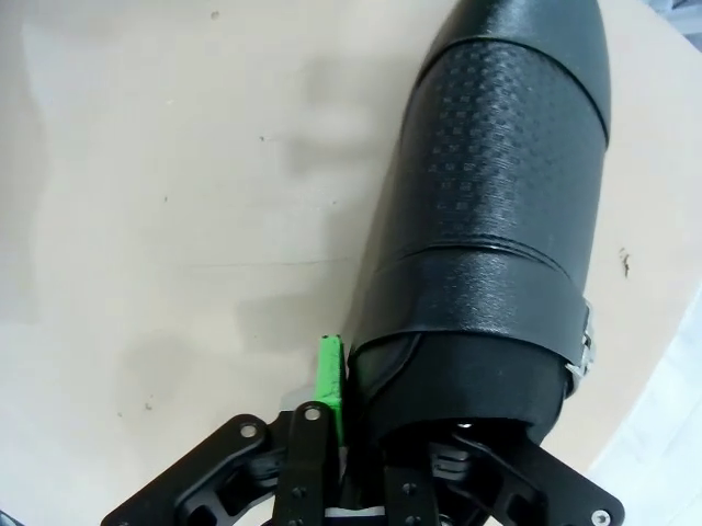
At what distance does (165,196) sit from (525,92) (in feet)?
0.504

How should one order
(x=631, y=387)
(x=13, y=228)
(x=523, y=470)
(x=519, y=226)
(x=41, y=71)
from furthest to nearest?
1. (x=631, y=387)
2. (x=13, y=228)
3. (x=41, y=71)
4. (x=519, y=226)
5. (x=523, y=470)

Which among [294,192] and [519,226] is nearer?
[519,226]

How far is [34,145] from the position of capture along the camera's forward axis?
0.506 feet

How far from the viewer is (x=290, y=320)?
0.187 metres

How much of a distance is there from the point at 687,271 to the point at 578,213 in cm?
15.0

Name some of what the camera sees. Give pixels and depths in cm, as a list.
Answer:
- plain black round-toed shoe [494, 219]: 10.0 cm

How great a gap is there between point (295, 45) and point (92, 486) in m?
0.333

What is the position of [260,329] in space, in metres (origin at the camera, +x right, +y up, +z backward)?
(-0.044, -0.026, -0.188)

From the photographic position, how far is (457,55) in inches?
4.50

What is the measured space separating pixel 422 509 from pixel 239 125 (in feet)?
0.506

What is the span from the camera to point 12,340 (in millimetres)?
193

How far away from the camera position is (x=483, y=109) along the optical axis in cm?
10.8

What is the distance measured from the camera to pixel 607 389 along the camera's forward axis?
0.675 feet

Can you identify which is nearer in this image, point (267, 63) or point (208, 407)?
point (267, 63)

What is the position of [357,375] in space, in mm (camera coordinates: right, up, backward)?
(1, -28, -110)

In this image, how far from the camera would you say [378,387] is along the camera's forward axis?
0.099m

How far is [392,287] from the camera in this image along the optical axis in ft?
0.354
